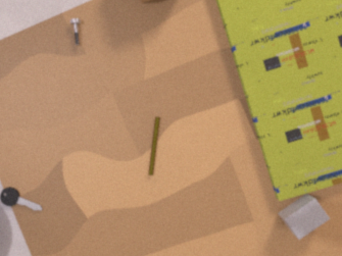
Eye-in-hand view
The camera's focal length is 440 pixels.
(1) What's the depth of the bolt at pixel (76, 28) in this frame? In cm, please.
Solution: 41.5 centimetres
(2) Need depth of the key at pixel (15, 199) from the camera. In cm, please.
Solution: 42.3 centimetres
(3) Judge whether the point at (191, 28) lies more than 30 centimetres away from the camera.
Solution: Yes
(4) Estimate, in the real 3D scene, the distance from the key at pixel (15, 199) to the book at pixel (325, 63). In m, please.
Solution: 0.316 metres
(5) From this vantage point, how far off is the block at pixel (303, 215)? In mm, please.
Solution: 398 millimetres
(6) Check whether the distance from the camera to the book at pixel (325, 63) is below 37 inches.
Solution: Yes
